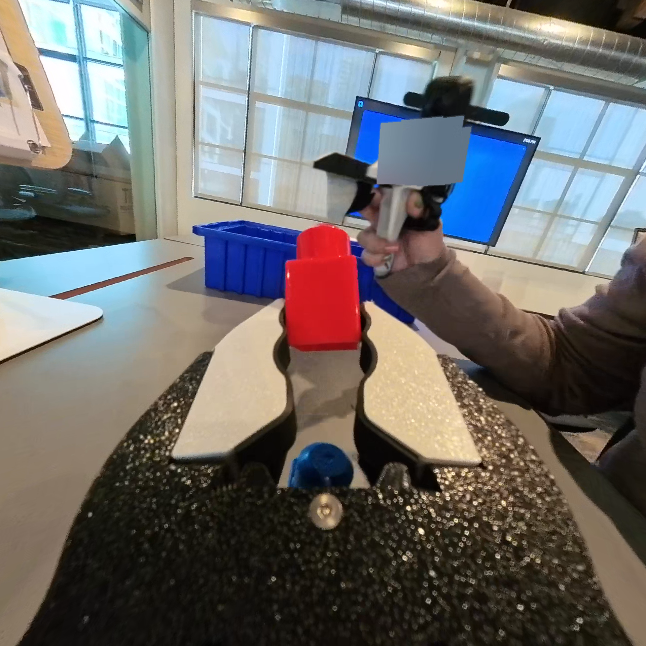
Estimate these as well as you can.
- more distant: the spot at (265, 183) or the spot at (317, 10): spot at (265, 183)
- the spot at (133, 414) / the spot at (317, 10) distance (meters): 3.9
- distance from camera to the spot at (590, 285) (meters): 4.0
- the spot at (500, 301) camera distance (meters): 0.3
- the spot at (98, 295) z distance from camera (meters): 0.4
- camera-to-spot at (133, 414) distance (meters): 0.2
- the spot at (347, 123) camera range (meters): 3.6
